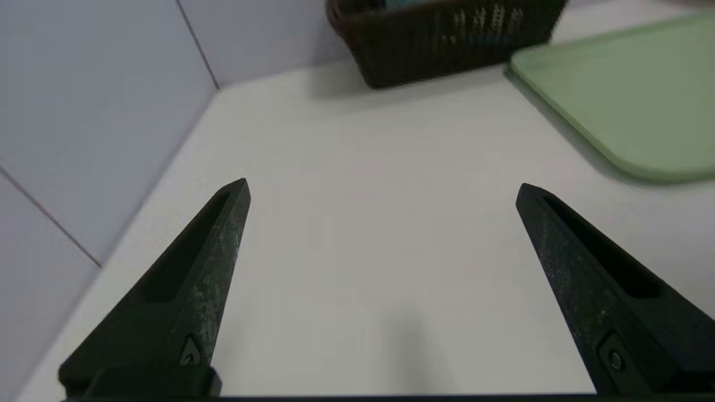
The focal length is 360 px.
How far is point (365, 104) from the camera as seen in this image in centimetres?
44.4

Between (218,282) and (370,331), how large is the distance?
0.446 feet

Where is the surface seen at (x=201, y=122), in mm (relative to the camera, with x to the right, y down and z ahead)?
(-226, -118, 521)

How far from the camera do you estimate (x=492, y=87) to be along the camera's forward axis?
0.41 meters

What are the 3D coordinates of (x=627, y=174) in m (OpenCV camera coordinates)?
(0.196, -0.021, 0.258)

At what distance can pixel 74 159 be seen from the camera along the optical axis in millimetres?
308

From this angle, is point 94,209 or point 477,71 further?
point 477,71

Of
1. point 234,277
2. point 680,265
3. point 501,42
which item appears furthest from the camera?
point 501,42

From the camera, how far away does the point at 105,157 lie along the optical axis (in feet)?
1.12

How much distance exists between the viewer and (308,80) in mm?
556

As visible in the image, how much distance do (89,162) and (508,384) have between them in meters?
0.37

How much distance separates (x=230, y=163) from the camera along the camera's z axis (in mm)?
406

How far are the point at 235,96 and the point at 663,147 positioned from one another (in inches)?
21.21

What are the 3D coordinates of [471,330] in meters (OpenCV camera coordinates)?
(0.063, 0.069, 0.196)

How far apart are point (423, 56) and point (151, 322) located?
430 millimetres

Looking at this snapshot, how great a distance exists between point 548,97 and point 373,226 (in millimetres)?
233

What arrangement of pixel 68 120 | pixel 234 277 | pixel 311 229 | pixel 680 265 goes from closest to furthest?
pixel 680 265 → pixel 234 277 → pixel 311 229 → pixel 68 120

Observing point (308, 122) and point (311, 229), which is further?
point (308, 122)

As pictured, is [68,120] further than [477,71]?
No

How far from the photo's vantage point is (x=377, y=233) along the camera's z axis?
26.9cm

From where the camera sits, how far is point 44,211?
0.894 ft

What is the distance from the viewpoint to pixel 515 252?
0.748 feet

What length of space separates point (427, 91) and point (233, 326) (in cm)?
33.9
